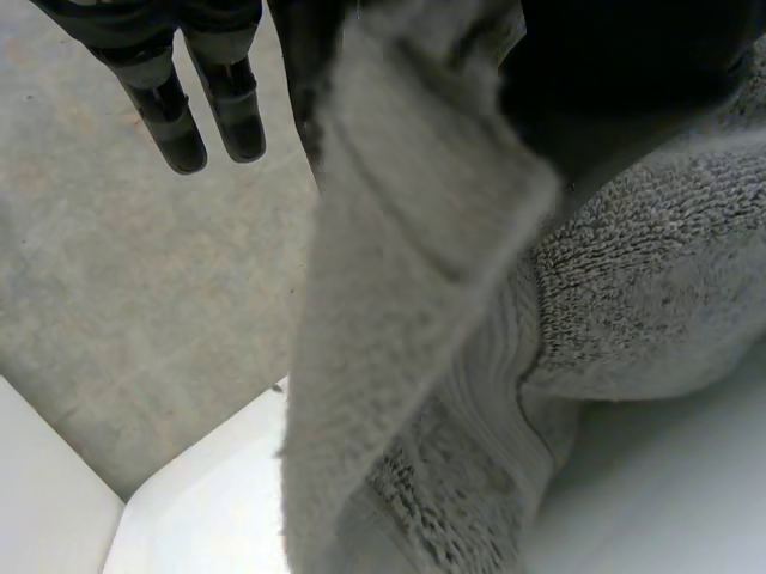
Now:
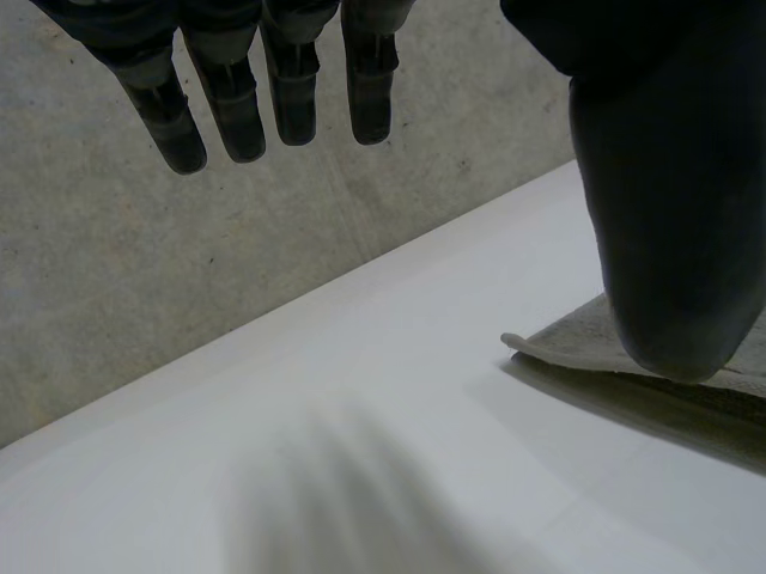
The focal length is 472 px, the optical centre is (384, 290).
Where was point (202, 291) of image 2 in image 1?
[289, 319]
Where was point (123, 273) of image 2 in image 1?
[221, 314]
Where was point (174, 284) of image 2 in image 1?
[263, 316]
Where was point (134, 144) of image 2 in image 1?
[213, 200]
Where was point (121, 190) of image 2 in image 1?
[208, 242]
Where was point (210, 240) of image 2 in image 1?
[288, 273]
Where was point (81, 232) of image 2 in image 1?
[182, 285]
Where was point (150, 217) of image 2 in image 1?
[235, 261]
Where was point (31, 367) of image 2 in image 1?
[159, 407]
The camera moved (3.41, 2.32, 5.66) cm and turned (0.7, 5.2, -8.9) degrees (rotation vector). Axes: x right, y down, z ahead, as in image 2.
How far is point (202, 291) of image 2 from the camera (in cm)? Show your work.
Same point in image 1: (289, 319)
Lens distortion: small
Corrected for the turn = (289, 319) rotated by (-0.7, -5.2, 8.9) degrees = (240, 307)
Disparity in x = 240 - 202 = 38 px
Pixels from centre = 240 - 384 = -144 px
Depth = (focal length × move right - pixels from centre × move ahead) / disparity = (472 × 3.41 - (-144) × 5.66) / 38 = (1609.52 - (-815.04)) / 38 = 2424.56 / 38 = 63.8 cm
